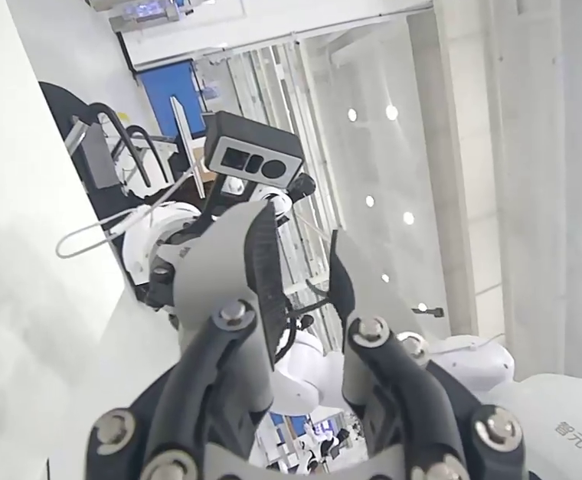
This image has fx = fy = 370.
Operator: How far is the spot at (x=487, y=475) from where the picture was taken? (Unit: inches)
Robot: 2.4 inches
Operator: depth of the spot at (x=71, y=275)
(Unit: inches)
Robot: 19.2 inches
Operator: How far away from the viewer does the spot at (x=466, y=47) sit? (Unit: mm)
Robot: 3832 millimetres
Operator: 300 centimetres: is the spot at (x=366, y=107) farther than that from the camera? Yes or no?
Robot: Yes
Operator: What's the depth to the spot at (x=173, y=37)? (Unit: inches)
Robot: 167.2 inches
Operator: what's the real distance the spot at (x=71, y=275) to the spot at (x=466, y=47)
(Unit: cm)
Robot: 454.5 centimetres
